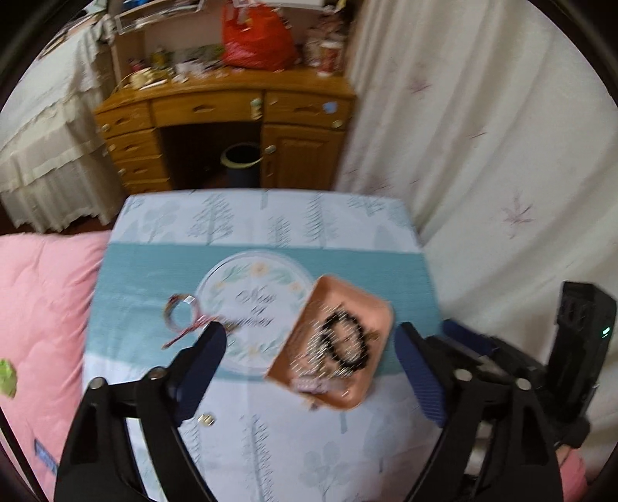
Weighing the surface at (242, 441) against the surface at (131, 116) for camera distance, the nearer is the surface at (242, 441).
Looking through the camera, the surface at (311, 159) is about 100cm away.
Between the surface at (427, 89) and the surface at (502, 334), the greater distance from the camera belongs to the surface at (427, 89).
